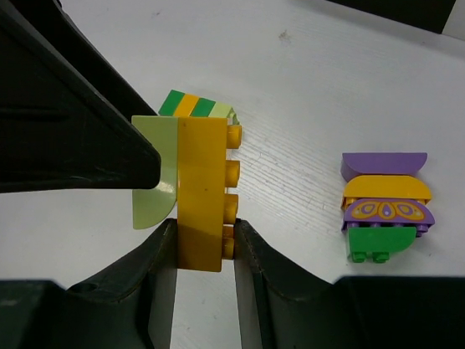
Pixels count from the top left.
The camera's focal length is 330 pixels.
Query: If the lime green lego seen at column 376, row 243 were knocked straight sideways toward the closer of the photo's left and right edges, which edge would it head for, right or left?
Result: Right.
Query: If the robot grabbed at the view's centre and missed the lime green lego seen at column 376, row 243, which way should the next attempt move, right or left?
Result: Right.
